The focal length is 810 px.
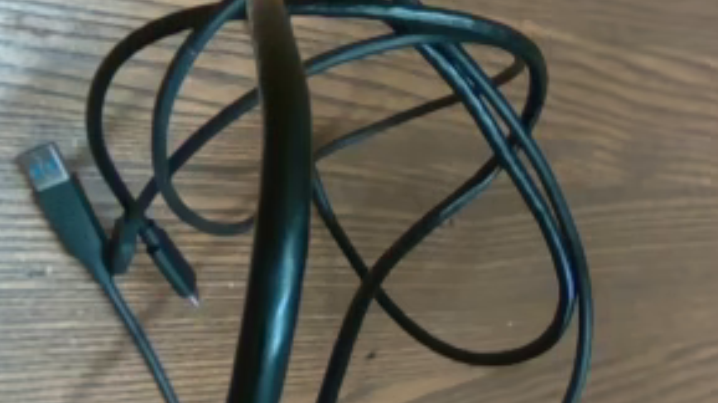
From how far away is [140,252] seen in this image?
0.904ft

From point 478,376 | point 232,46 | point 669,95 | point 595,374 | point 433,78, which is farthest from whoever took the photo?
point 669,95

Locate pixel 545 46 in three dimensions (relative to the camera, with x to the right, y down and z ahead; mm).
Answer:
(85, -72, 406)

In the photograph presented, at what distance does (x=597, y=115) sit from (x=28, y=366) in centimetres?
30.5

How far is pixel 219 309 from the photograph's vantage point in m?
0.297

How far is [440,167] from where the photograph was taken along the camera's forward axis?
1.199ft

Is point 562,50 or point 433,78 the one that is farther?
point 562,50

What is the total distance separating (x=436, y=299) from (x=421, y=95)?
90mm

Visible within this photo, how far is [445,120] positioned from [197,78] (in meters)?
0.123

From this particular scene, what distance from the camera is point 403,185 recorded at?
1.155 ft

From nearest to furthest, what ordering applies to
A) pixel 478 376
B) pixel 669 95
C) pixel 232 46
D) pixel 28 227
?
1. pixel 28 227
2. pixel 232 46
3. pixel 478 376
4. pixel 669 95

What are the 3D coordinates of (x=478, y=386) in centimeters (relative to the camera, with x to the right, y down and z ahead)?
(5.5, 8.7, 38.6)

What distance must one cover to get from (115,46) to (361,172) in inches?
4.54

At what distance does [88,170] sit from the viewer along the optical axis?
264 millimetres

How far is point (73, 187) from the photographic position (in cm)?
25.5

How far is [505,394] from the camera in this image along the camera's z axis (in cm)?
39.9

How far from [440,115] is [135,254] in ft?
0.505

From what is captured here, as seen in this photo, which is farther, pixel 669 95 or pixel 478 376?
pixel 669 95

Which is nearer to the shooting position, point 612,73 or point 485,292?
point 485,292

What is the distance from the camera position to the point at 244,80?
0.988 ft

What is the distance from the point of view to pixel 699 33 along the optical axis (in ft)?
1.591

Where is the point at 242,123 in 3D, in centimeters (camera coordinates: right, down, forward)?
(-4.4, -2.9, 30.2)

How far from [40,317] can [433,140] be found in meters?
0.185
